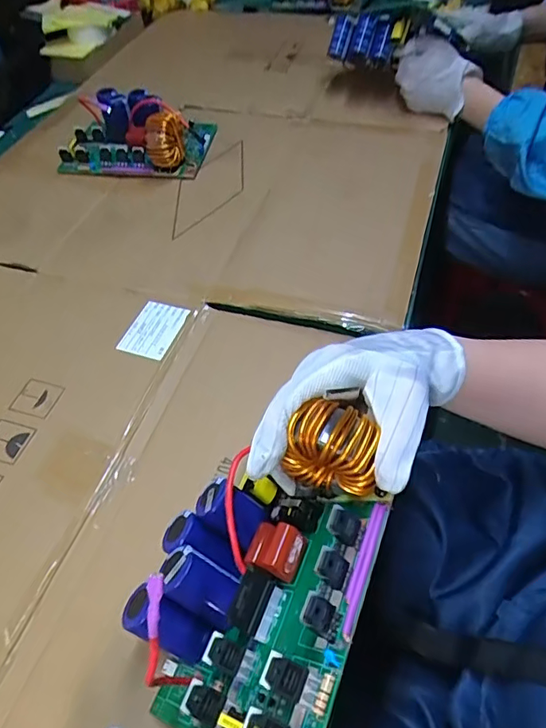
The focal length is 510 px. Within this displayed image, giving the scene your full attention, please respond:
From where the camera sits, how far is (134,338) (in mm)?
500

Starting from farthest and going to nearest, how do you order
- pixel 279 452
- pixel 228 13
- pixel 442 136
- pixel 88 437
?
pixel 228 13, pixel 442 136, pixel 88 437, pixel 279 452

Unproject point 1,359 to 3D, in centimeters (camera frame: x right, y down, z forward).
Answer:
(-26.2, -0.4, 49.0)

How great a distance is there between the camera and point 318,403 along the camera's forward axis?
0.972 ft

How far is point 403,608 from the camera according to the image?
18.09 inches

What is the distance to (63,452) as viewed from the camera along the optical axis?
16.92 inches

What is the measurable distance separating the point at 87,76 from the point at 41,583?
0.800m

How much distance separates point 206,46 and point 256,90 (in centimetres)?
21.1

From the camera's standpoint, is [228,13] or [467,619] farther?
[228,13]

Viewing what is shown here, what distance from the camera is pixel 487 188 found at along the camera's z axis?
78.0 cm

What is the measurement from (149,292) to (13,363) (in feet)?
0.496

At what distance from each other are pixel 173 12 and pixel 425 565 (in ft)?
3.583

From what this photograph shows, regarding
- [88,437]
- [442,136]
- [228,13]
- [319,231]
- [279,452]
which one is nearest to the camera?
[279,452]

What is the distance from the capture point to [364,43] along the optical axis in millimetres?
707

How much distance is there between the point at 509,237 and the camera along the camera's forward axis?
781mm

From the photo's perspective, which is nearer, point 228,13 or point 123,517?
point 123,517

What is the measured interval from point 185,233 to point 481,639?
497mm

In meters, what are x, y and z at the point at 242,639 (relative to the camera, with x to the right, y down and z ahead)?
(-0.017, 0.155, 0.287)

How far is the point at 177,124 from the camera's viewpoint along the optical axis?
0.646 metres

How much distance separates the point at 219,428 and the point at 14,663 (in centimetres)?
21.3

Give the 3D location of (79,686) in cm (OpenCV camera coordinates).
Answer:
(-12.4, 20.6, 32.5)

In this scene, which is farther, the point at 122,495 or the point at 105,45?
the point at 105,45

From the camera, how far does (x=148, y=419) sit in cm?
44.3
